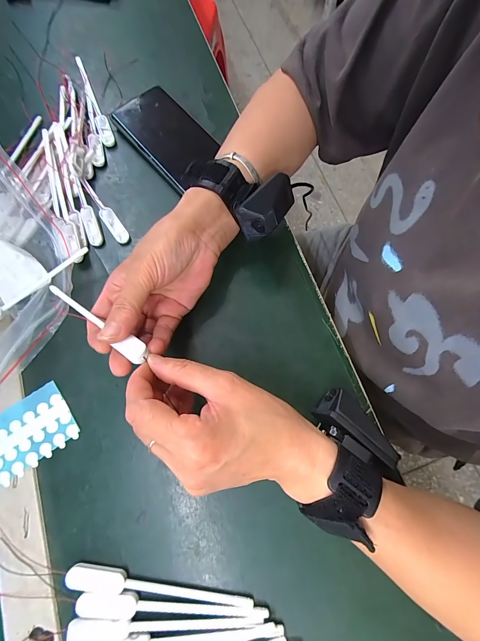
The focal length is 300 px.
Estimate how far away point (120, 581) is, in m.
0.23
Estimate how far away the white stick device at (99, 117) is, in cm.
37.0
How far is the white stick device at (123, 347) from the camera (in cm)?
25.1
